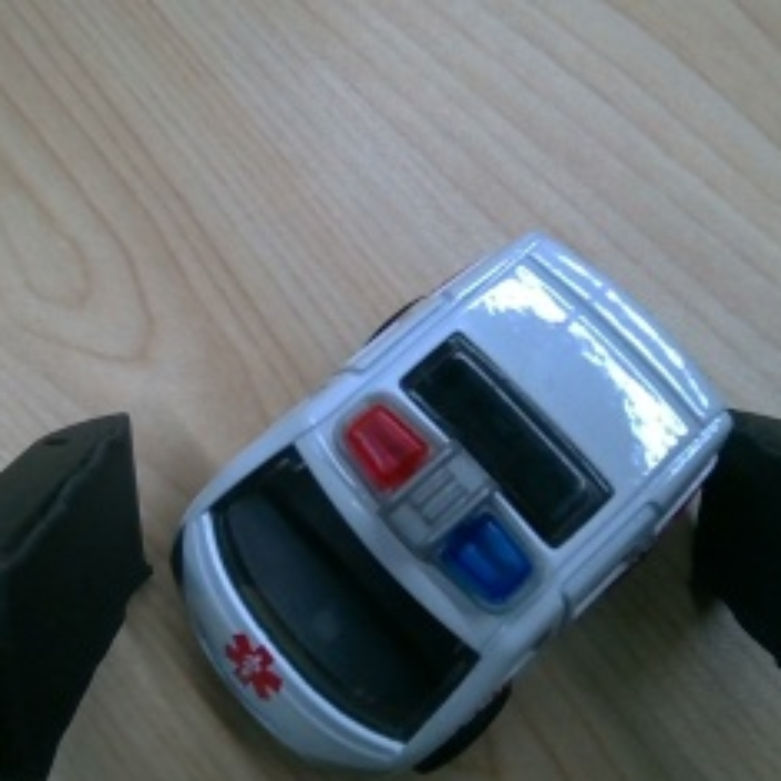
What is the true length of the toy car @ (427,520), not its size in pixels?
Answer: ~6.0 cm
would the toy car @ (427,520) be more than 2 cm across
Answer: Yep
